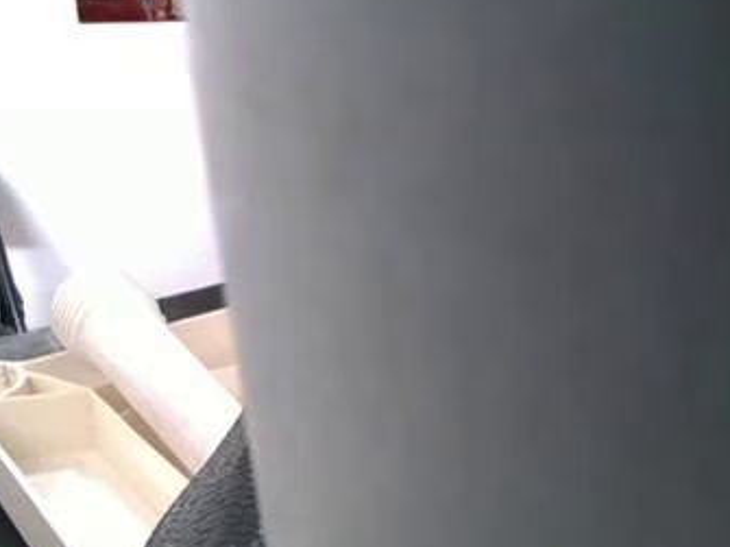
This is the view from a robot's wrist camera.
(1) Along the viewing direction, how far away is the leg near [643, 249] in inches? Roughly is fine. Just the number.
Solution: 2
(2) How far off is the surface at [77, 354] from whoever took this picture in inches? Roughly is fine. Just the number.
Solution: 18
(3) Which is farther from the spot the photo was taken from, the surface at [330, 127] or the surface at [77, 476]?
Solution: surface at [77, 476]
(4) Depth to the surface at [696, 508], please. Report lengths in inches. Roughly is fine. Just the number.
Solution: 2
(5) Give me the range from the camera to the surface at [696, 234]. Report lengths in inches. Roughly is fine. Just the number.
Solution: 2
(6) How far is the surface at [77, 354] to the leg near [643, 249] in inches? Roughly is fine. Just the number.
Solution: 17
